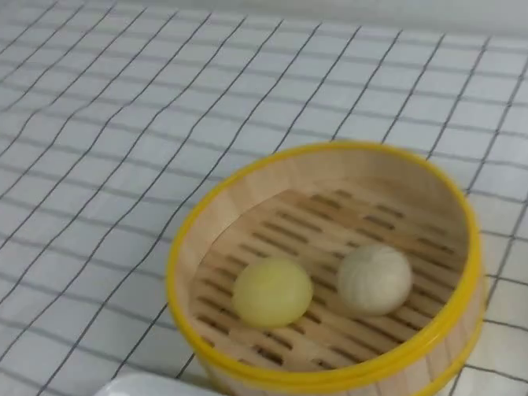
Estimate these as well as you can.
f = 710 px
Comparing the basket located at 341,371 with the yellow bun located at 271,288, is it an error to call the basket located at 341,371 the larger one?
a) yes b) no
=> b) no
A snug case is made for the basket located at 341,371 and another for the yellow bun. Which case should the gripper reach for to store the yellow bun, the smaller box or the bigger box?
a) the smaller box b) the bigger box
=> a) the smaller box
